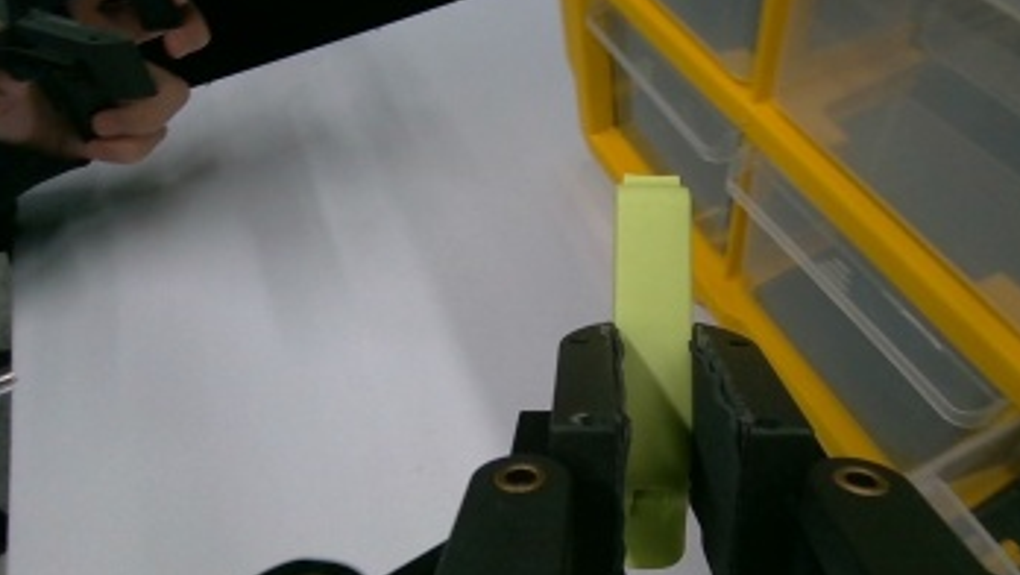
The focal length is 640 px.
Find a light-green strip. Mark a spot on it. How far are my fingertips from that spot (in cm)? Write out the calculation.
Where the fingertips would meet: at (638, 365), depth ~ 11.2 cm
Light-green strip: at (652, 198), depth ~ 9.1 cm
Ahead = object depth - fingertip depth = 9.1 - 11.2 = -2.1 cm
Right of the fingertips ~ 0.0 cm
Down from the fingertips ~ -2.5 cm
Distance = sqrt(ahead**2 + right**2 + down**2) = sqrt((-2.1)**2 + 0.0**2 + (-2.5)**2) = 3.3 cm
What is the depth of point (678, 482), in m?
0.09
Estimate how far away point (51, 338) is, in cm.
34.3
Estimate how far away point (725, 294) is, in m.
0.29
